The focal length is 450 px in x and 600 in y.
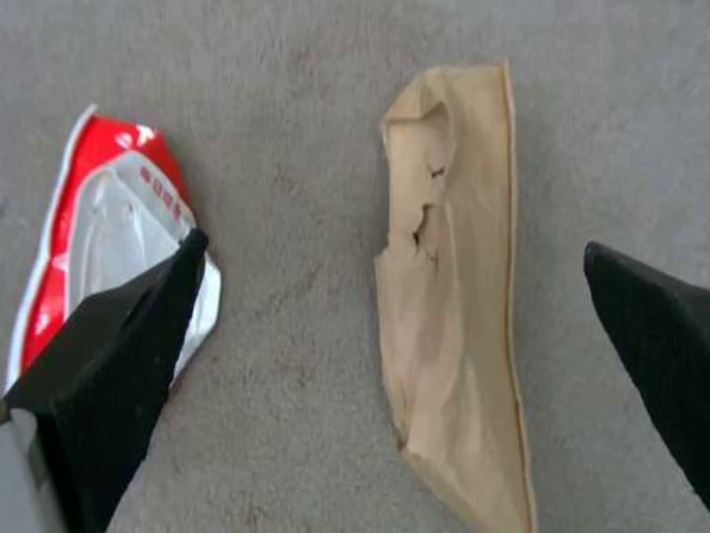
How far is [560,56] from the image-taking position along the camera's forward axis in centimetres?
28.7

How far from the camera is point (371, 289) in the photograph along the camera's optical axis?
0.260 m

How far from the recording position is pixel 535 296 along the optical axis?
0.258 metres

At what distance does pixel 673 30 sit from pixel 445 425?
25.8 cm

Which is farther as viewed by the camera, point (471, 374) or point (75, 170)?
point (75, 170)

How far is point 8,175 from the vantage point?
0.273 metres

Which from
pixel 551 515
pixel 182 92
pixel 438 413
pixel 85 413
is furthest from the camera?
pixel 182 92

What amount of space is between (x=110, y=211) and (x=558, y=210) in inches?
9.90

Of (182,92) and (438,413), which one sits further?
(182,92)

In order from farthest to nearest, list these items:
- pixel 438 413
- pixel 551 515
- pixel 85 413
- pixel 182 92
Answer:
1. pixel 182 92
2. pixel 551 515
3. pixel 438 413
4. pixel 85 413

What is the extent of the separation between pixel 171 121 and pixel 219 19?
0.060m

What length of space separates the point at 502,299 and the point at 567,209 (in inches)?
3.16

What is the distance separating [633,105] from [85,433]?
12.54 inches

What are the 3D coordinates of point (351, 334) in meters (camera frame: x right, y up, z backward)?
(-0.002, -0.029, -0.255)

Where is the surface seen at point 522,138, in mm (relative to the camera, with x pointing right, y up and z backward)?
(105, 60, -277)

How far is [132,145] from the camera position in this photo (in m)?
0.264

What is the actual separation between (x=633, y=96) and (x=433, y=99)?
152 millimetres

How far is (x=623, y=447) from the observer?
24.2 centimetres

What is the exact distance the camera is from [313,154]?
276 mm

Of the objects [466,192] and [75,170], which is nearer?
[466,192]

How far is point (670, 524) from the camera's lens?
9.24 inches

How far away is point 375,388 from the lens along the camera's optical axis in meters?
0.249

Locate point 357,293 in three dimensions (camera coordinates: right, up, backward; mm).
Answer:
(2, -12, -260)
